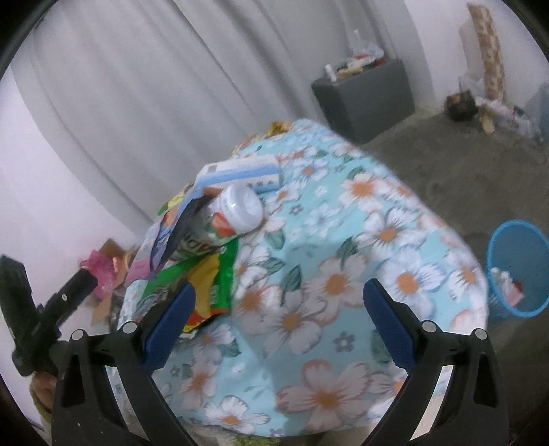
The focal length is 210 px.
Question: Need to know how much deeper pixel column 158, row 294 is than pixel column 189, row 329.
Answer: 0.093 m

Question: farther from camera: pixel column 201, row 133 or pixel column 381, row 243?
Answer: pixel column 201, row 133

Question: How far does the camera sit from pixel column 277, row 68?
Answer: 0.930 m

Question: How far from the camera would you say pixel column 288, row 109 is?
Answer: 1.112 m

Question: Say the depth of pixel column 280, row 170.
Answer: 0.392 m

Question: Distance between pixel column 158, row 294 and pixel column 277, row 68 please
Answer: 1.203 m

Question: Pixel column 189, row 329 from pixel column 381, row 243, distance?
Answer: 0.263 m

